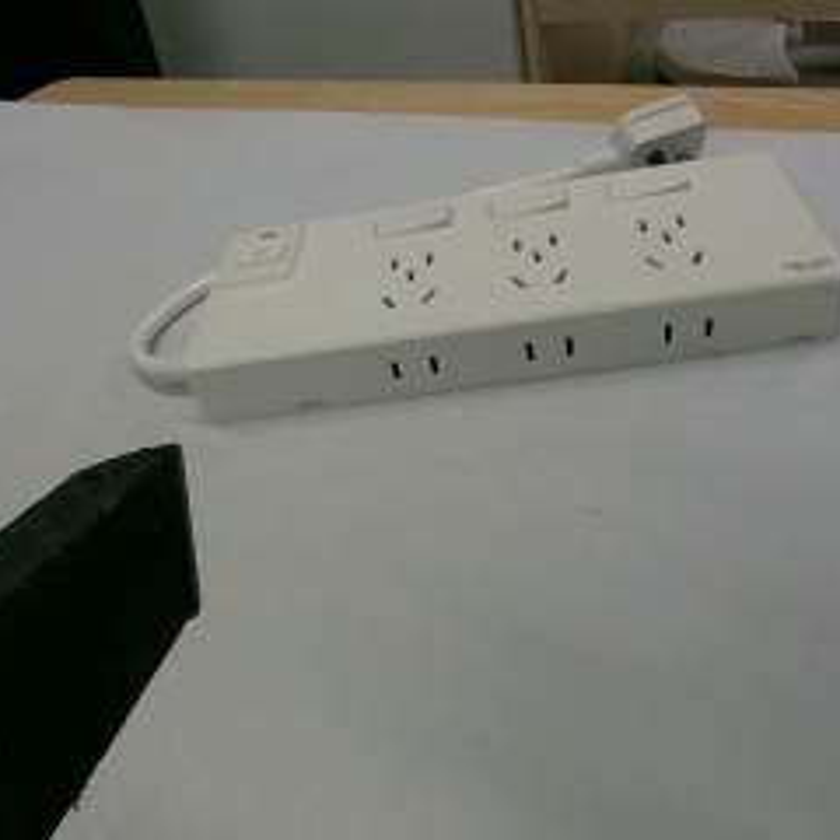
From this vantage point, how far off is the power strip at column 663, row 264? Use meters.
About 0.245 m from the camera.
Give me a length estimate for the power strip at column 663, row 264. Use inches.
Approximately 8.2 in.
